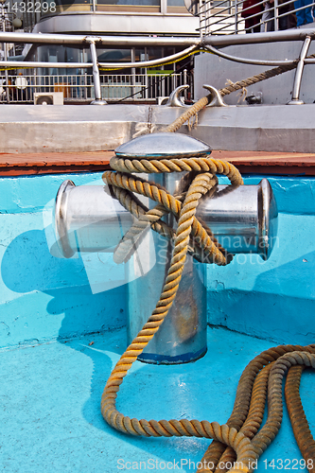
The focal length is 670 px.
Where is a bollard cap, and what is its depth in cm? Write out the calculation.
Position in the image: (163, 147)
Edge pixels: (116, 148), (208, 146)
Span in pixels = sqrt((208 - 116)**2 + (148 - 146)**2) = 92 px
Physical span ~ 19.6 cm
Distance = focal length * physical span / span in pixels = 670 * 19.6 / 92 = 142.7 cm
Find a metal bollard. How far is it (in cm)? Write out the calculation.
Position in the image: (112, 222)
Edge pixels: (55, 218), (265, 258)
Span in pixels = sqrt((265 - 55)**2 + (258 - 218)**2) = 214 px
Physical span ~ 47.9 cm
Distance = focal length * physical span / span in pixels = 670 * 47.9 / 214 = 150.0 cm
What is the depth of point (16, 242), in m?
1.682
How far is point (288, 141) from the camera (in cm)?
198.0
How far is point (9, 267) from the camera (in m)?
1.679
